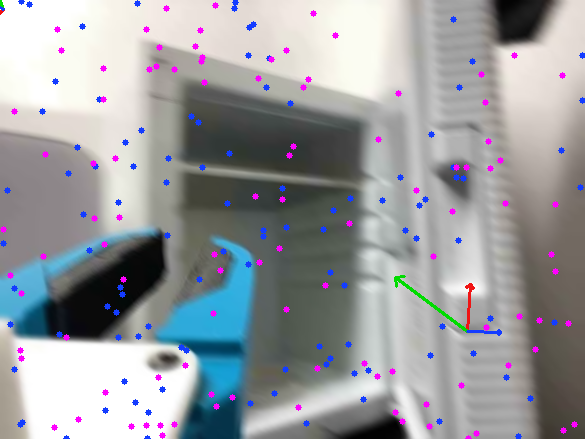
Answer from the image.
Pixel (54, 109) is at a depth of 0.433 m.
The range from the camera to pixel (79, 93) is 0.445 m.
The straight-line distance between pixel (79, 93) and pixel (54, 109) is 0.031 m.
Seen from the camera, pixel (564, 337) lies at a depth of 0.429 m.
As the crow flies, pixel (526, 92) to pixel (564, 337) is 0.280 m.
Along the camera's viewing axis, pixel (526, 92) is 0.491 m out.
